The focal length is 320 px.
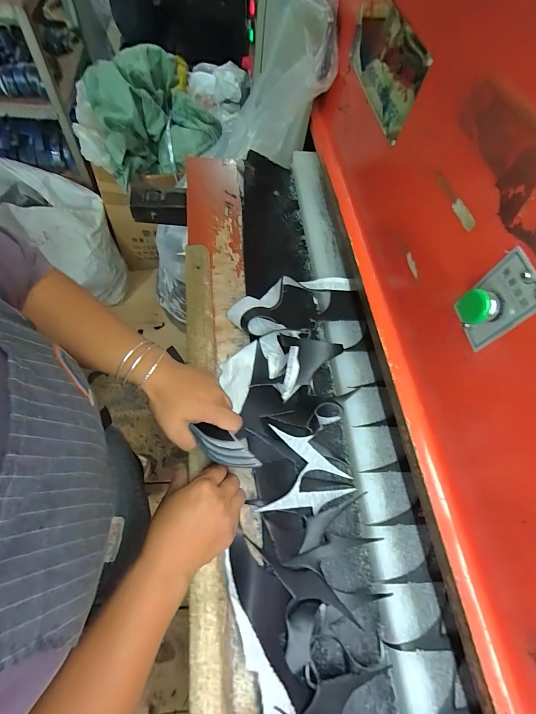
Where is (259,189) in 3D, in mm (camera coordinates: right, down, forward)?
(-19, -371, 710)

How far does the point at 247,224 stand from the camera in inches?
27.05

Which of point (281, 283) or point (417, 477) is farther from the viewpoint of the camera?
point (281, 283)

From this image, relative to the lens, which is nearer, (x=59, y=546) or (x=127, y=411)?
(x=59, y=546)

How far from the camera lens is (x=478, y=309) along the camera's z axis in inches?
12.06

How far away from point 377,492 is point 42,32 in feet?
5.860

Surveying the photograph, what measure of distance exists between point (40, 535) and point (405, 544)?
0.403m

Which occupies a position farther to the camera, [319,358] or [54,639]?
[319,358]

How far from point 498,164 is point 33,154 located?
1655 millimetres

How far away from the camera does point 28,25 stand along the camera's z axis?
0.934 metres

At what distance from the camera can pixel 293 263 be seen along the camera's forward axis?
0.660 metres

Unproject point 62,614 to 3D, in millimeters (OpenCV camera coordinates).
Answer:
(-130, 164, 204)

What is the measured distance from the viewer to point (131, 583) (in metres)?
0.290

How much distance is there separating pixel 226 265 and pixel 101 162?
0.896m

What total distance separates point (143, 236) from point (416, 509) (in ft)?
5.081

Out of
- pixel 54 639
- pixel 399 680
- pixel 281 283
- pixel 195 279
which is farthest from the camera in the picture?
pixel 281 283

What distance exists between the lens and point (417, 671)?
356 millimetres

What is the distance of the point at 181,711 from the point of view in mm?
972

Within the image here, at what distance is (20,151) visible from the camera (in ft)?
4.200

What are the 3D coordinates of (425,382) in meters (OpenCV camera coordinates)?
(0.289, 0.047, 0.591)

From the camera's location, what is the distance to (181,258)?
1.013m

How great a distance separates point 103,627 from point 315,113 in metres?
0.908

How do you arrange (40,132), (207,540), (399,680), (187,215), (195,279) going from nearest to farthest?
1. (207,540)
2. (399,680)
3. (195,279)
4. (187,215)
5. (40,132)
